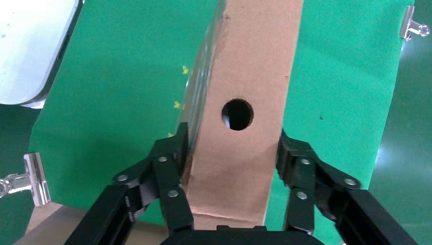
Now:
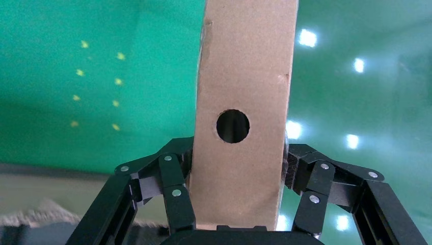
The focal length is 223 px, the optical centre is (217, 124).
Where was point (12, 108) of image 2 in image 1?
[98, 144]
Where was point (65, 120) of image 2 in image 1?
hidden
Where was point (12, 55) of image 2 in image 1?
[104, 81]
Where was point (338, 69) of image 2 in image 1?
out of view
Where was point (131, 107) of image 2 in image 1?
hidden
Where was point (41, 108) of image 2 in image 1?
[127, 145]
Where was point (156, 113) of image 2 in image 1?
hidden
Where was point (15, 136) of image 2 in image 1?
[98, 176]
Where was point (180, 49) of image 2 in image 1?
hidden
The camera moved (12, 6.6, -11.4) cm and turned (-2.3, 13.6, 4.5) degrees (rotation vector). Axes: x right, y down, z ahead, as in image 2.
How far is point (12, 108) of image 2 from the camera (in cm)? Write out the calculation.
Same point in image 1: (98, 144)
Lens distortion: small
With the camera's turn undone = (98, 144) rotated by (2.3, -13.6, -4.5) degrees = (21, 151)
Shift in y = 151 − 108 = 43 px
Pixels from centre = 151 − 124 = 27 px
Depth = (focal length × move down − pixels from centre × move ahead) / shift = (223 × 6.6 − 27 × (-11.4)) / 43 = (1471.8 − (-307.8)) / 43 = 1779.6 / 43 = 41.4 cm
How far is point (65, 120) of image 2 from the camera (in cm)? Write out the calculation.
Same point in image 1: hidden, so can't triangulate
Depth ≈ 44.5 cm
